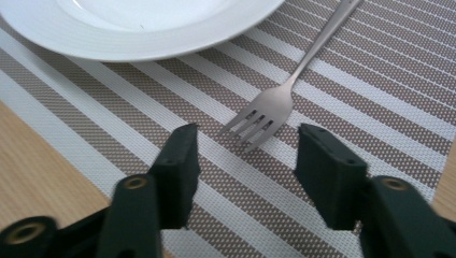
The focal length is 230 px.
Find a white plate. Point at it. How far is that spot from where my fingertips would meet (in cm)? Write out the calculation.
Where the fingertips would meet: at (246, 142), depth: about 11.2 cm
White plate: at (111, 30), depth: about 13.9 cm
Forward = object depth - fingertip depth = 13.9 - 11.2 = 2.7 cm
Right of the fingertips: about -7.8 cm
Down from the fingertips: about -6.5 cm
Total distance = sqrt(forward^2 + right^2 + down^2) = sqrt(2.7^2 + (-7.8)^2 + (-6.5)^2) = 10.5 cm
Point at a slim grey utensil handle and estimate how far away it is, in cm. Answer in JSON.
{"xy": [341, 17], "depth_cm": 17.5}
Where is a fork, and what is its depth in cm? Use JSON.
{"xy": [268, 110], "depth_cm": 14.5}
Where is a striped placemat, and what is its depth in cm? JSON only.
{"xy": [104, 110], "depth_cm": 14.8}
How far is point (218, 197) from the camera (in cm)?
12.5
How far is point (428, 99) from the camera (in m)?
0.147
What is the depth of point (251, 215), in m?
0.121
